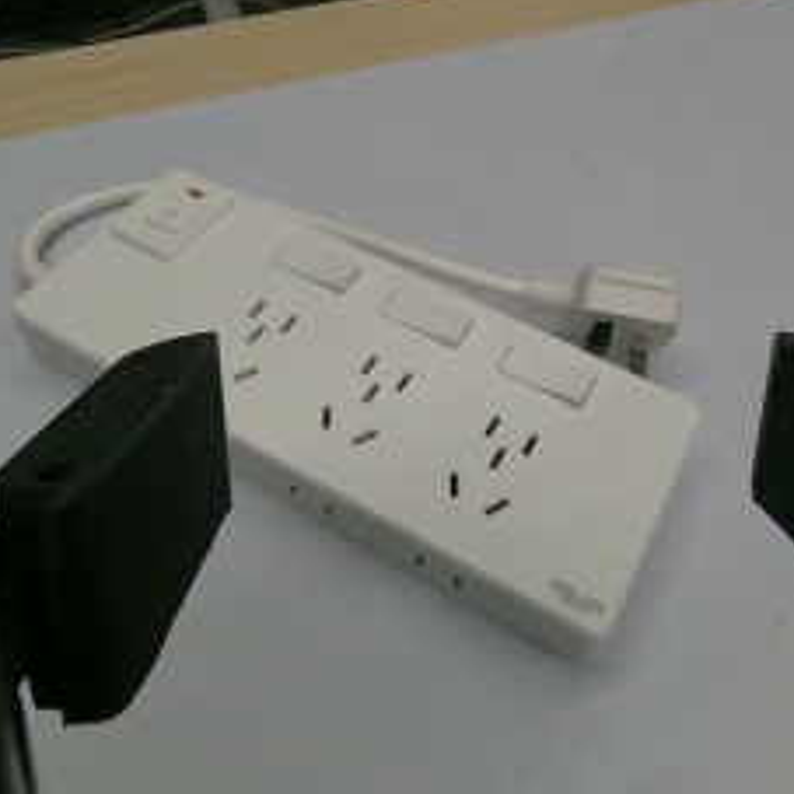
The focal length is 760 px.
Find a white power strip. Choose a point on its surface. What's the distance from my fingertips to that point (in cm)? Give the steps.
Where the fingertips would meet: pixel (512, 388), depth ≈ 11.2 cm
White power strip: pixel (484, 452), depth ≈ 22.6 cm
Forward = object depth − fingertip depth = 22.6 − 11.2 = 11.4 cm
Right of the fingertips ≈ 0.2 cm
Down from the fingertips ≈ 2.1 cm
Straight-line distance = √(forward² + right² + down²) = √(11.4² + 0.2² + 2.1²) = 11.6 cm
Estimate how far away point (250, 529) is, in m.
0.233
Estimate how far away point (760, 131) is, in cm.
36.1
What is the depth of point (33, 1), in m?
1.545
